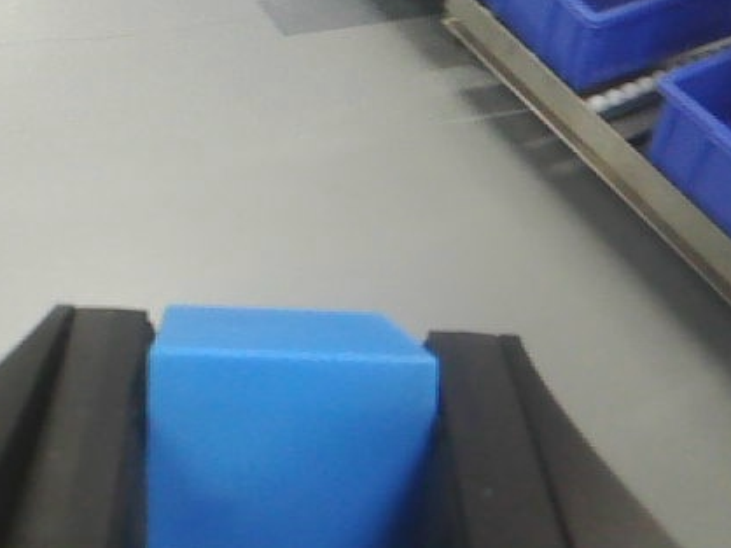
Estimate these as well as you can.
[request] How far from the camera would you say the blue block located at (289, 482) is?
a. 9 in
b. 5 in
[reply] b
[request] Say how far the blue block located at (289, 482) is from point (44, 193).
a. 32 in
b. 53 in
[reply] b
[request] Could you estimate how far point (44, 193) is from the camera?
a. 84 in
b. 54 in
[reply] b
[request] Can you tell how far point (558, 28) is from the camera?
a. 119 in
b. 58 in
[reply] b
[request] Can you estimate how far point (418, 442) is from point (558, 28)?
a. 28 in
b. 14 in
c. 57 in
d. 117 in
[reply] c
[request] Which of the two, point (310, 408) or point (541, 274), is further from the camera?
a. point (541, 274)
b. point (310, 408)
[reply] a
